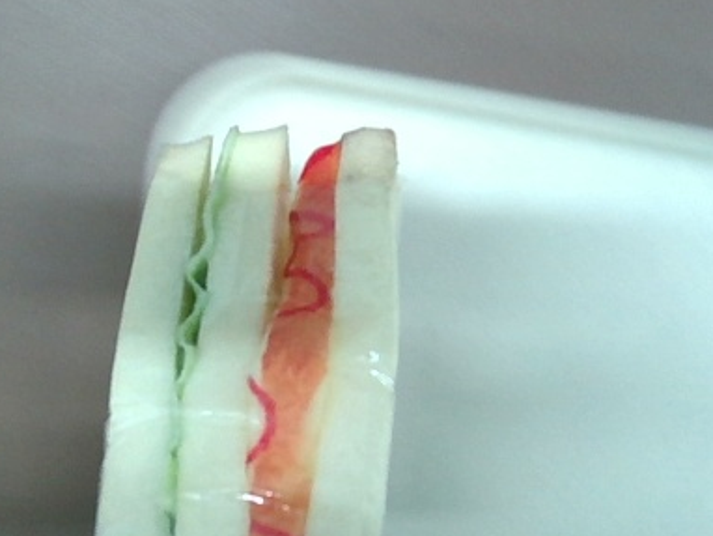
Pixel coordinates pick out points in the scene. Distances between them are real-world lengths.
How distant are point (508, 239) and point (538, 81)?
0.05 metres

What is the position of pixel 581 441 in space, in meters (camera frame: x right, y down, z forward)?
(0.075, 0.058, 0.246)

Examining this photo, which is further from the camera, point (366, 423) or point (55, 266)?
point (55, 266)

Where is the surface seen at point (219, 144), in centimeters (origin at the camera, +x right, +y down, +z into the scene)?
(-3.9, -3.5, 20.6)

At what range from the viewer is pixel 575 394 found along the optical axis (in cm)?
24.1

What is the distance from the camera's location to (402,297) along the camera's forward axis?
0.741 ft

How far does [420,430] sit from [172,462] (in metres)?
0.12

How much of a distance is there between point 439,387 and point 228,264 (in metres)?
0.11

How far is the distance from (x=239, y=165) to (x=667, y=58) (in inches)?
5.67

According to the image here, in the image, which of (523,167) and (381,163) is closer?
(381,163)

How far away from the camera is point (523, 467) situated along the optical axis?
243 millimetres

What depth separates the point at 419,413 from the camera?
233 mm

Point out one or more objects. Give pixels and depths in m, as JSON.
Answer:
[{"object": "sandwich", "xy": [249, 449], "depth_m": 0.124}]

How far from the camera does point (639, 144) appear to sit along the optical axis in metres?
0.23

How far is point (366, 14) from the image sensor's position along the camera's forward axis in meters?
0.21

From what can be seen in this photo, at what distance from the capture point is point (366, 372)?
0.13 meters

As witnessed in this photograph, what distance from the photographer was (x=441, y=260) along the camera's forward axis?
8.87 inches

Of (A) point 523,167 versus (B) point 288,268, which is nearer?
(B) point 288,268
